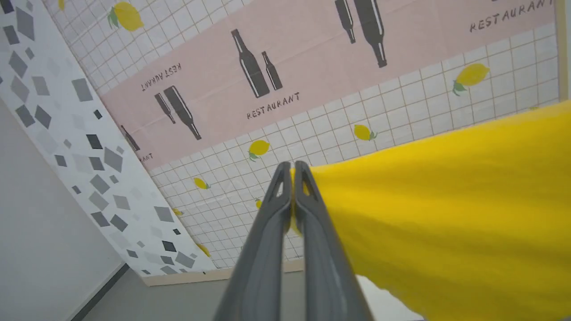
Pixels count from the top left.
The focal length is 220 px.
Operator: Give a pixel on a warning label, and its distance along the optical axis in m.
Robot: warning label not visible
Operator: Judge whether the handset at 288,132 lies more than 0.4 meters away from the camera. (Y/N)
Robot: not visible
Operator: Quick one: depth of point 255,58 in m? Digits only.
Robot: 0.593
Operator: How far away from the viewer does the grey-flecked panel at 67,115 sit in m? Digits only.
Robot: 0.785
